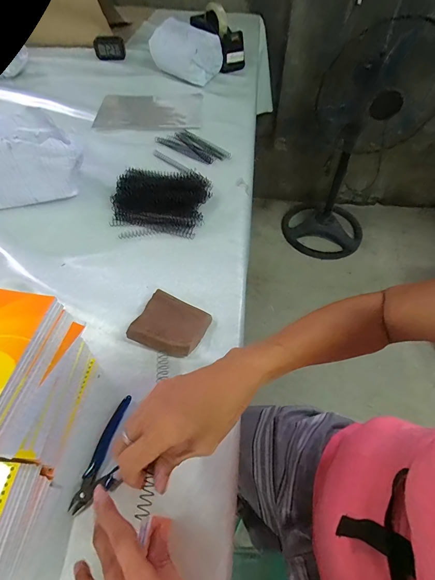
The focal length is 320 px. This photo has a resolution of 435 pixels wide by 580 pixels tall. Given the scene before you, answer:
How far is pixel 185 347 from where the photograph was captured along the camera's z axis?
0.398 metres

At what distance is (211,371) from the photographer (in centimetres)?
29.0

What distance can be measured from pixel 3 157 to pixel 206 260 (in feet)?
1.217

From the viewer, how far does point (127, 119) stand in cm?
91.6

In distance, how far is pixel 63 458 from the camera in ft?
1.141

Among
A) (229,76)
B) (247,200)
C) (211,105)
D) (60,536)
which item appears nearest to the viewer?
(60,536)

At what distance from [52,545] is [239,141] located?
757 millimetres

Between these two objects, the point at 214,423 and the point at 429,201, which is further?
the point at 429,201

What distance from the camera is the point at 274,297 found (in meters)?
1.489

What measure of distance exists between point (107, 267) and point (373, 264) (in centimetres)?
149.9

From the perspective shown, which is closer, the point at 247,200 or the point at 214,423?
the point at 214,423

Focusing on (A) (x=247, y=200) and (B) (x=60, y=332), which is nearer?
(B) (x=60, y=332)

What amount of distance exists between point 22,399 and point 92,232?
35.2cm

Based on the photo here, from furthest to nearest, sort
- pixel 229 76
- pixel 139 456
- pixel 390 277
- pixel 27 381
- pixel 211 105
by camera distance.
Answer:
1. pixel 390 277
2. pixel 229 76
3. pixel 211 105
4. pixel 27 381
5. pixel 139 456

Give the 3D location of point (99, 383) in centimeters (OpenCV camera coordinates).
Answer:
(-14.9, 11.8, 40.3)

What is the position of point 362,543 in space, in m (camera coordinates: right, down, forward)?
(0.146, 0.256, 0.322)

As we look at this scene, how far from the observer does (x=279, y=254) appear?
164.7cm

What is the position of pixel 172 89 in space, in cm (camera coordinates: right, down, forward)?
(-13.1, -58.1, 92.5)

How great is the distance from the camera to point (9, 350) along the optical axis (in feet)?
0.901

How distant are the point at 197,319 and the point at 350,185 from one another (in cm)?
167.3

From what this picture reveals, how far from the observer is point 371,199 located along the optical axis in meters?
1.921

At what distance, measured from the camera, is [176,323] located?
0.432m

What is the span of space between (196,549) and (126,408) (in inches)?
6.23
